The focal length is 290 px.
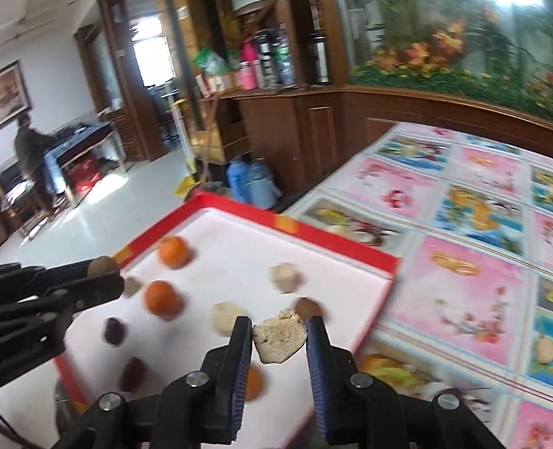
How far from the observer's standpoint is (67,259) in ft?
6.247

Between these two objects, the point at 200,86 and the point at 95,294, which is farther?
the point at 200,86

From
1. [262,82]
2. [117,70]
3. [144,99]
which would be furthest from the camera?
[144,99]

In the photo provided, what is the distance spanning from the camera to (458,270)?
0.805 ft

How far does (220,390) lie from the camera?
72mm

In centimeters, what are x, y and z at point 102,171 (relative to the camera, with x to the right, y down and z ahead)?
(-246.7, -81.8, 353.5)

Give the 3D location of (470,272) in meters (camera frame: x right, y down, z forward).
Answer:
(0.194, 0.043, 0.240)

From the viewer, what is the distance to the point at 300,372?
0.618 feet

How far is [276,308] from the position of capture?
0.783 feet

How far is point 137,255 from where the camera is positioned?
1.021ft

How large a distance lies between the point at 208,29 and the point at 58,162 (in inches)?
87.49

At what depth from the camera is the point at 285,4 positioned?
47.94 inches

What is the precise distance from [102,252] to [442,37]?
2.440 meters

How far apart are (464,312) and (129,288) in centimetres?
32.3

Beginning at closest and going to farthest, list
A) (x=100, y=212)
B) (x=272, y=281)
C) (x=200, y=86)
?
(x=272, y=281)
(x=200, y=86)
(x=100, y=212)

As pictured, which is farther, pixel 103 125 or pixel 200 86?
pixel 103 125

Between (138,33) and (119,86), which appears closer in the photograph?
(119,86)

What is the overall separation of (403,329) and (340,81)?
1.419 metres

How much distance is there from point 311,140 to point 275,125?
8.63 inches

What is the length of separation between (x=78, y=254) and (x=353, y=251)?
236.2 centimetres

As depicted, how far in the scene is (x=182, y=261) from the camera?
0.290 metres

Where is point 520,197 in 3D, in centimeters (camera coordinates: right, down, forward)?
(37.5, -5.4, 32.7)

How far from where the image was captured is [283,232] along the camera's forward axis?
310mm
